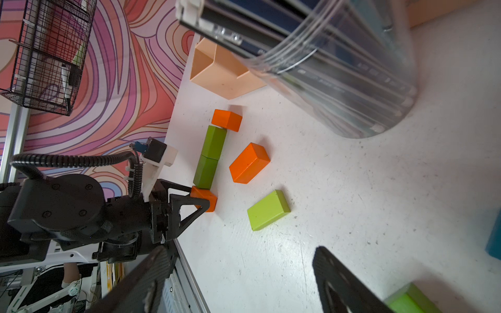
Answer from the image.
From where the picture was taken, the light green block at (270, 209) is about 0.232 meters away.
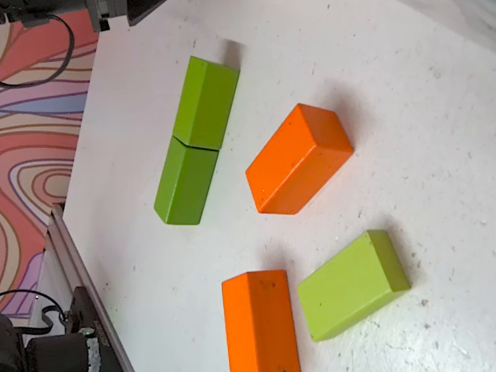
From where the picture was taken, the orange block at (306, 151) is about 0.239 meters away.
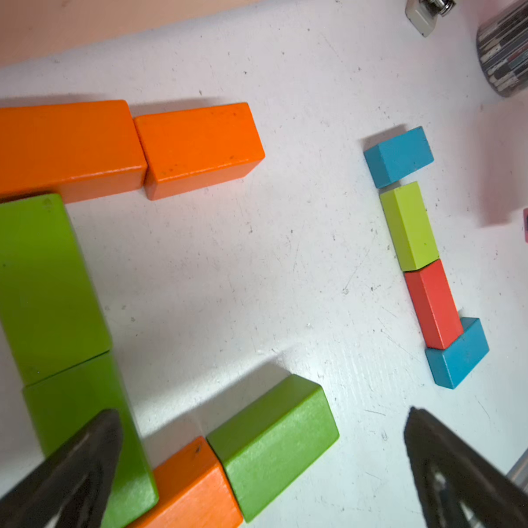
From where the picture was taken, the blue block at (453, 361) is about 0.227 meters away.
